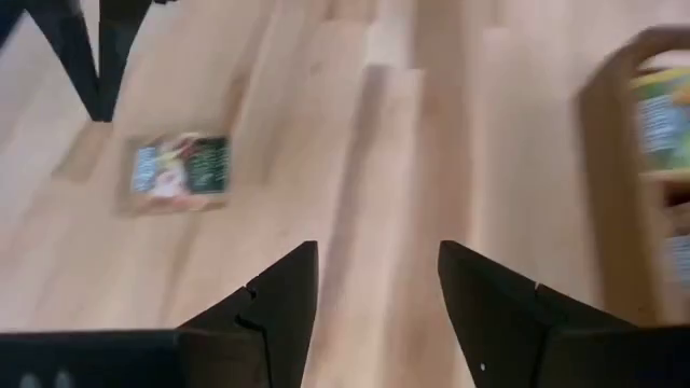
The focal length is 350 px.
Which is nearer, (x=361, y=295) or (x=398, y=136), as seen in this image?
(x=361, y=295)

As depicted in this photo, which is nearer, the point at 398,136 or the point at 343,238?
the point at 343,238

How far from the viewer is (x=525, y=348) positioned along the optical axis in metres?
0.06

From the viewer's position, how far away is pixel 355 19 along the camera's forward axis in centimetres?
29.1

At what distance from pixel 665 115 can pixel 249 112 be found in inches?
10.36

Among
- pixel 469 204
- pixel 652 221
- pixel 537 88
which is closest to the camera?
pixel 652 221

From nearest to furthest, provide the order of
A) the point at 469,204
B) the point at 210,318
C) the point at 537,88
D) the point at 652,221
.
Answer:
the point at 210,318
the point at 652,221
the point at 469,204
the point at 537,88

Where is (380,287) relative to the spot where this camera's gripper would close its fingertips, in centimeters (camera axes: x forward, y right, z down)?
(10.7, 0.7, 3.9)

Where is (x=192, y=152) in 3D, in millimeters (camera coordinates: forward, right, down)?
(254, -115, -30)

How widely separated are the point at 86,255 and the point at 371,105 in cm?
22.3

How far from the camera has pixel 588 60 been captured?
264 millimetres

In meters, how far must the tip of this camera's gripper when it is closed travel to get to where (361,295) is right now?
0.12

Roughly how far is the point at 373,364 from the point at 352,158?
0.13 m

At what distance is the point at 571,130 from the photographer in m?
0.24

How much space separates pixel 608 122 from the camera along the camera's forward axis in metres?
0.21

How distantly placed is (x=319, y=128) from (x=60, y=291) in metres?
0.20

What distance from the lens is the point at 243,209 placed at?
0.784 ft

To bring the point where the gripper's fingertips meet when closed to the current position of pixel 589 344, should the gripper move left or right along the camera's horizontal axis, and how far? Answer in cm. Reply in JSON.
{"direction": "right", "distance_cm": 2.3}

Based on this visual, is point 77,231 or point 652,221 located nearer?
point 652,221

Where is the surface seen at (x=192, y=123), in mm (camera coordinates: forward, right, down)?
(265, -120, -53)

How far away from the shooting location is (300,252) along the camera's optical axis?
94 mm

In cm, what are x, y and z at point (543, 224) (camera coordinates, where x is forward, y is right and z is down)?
(22.4, 12.3, 2.0)

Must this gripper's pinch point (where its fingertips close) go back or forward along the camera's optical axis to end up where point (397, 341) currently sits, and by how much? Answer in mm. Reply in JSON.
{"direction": "forward", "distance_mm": 96}

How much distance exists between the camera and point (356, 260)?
223 millimetres

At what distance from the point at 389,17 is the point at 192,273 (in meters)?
0.25

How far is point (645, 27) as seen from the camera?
10.69 inches

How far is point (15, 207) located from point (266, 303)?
0.29 m
